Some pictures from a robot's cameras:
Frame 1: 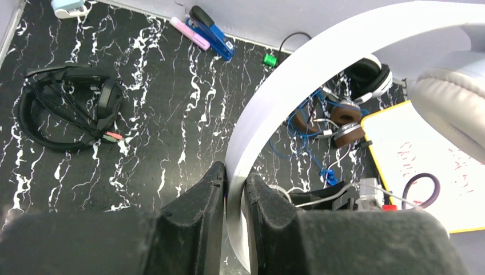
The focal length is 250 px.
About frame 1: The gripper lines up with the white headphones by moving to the right.
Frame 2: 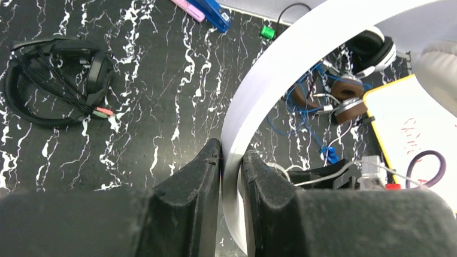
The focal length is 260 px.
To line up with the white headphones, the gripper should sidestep right.
